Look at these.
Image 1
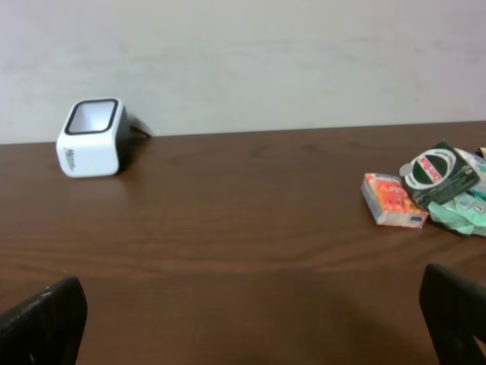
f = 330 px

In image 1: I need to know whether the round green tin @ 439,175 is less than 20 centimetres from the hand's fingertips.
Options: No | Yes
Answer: No
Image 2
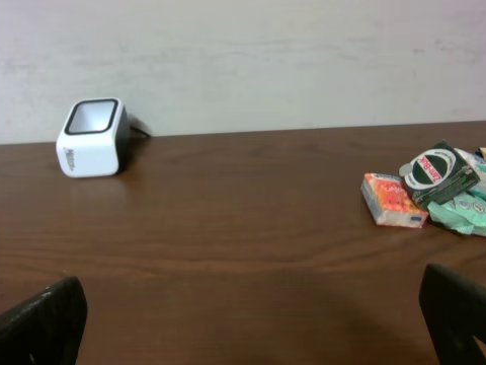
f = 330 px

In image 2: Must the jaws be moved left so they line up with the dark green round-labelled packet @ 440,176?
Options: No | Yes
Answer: No
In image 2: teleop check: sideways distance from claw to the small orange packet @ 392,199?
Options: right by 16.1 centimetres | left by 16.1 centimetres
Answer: right by 16.1 centimetres
